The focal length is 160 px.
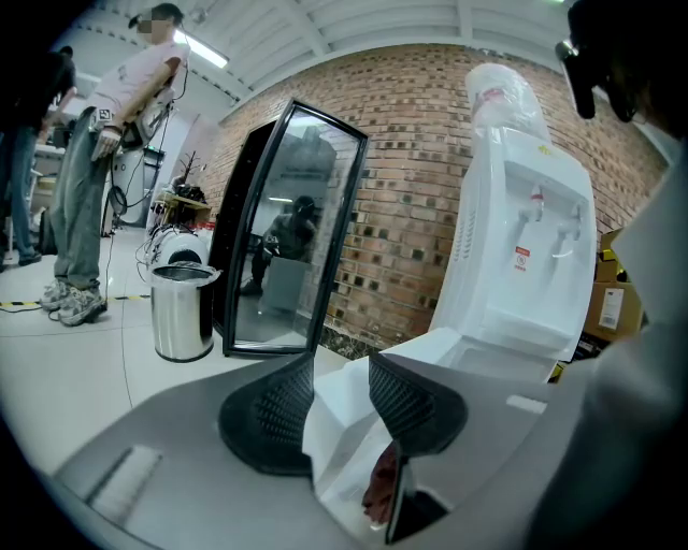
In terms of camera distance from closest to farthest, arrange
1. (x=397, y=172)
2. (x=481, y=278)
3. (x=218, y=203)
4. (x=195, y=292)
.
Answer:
(x=481, y=278) < (x=195, y=292) < (x=397, y=172) < (x=218, y=203)

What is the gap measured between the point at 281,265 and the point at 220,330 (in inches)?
17.53

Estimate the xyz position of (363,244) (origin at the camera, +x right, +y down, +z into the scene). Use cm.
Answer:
(9.6, -13.5, 75.0)

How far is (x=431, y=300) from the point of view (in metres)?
0.61

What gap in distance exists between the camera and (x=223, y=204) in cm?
64.9

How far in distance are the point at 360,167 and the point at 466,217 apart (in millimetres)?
451

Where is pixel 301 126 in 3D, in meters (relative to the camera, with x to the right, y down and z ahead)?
(-0.162, -0.568, 0.487)

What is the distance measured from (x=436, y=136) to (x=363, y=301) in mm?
894

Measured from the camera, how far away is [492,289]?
0.22 meters

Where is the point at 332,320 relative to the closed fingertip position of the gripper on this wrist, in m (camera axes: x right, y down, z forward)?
(-0.064, 0.192, 0.703)

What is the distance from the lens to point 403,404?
6.2 centimetres

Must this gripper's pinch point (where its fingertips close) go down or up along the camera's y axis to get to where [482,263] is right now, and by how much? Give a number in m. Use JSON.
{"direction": "up", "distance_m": 0.069}

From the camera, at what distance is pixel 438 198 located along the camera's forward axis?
0.60 metres

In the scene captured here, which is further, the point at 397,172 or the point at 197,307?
the point at 397,172

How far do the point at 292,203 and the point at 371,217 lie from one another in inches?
14.46

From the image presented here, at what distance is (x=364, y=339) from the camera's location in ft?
2.39

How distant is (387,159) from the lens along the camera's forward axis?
70.0 cm

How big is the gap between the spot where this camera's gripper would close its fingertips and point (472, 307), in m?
0.24

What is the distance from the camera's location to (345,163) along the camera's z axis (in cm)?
59.8

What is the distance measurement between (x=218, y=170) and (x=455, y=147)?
2.38 meters

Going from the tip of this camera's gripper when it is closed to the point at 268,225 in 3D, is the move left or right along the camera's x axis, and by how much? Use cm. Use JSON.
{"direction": "left", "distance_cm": 26.8}

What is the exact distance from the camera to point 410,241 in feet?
2.16

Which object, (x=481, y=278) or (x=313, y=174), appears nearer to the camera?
(x=481, y=278)

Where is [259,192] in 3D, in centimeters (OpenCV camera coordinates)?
(-27.7, -26.6, 47.0)

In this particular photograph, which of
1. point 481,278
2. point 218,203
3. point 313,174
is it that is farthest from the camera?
point 218,203

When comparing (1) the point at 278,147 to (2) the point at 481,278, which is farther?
(1) the point at 278,147

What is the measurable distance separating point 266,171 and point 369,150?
578 millimetres
